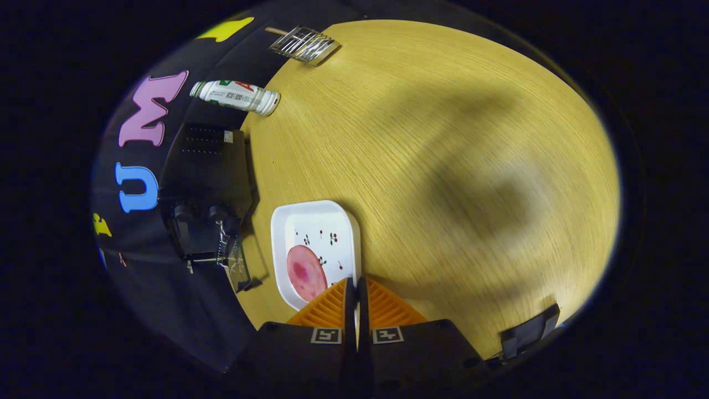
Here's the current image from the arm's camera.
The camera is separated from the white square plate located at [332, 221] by 18.2 centimetres.
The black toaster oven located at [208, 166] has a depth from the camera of 23.0 centimetres.
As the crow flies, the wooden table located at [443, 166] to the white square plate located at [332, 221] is 12.1 centimetres.
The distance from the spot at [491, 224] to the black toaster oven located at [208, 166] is 39.5 centimetres.
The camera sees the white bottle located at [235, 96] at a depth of 20.6 centimetres.
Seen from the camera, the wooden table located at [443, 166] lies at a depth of 12.9 centimetres.
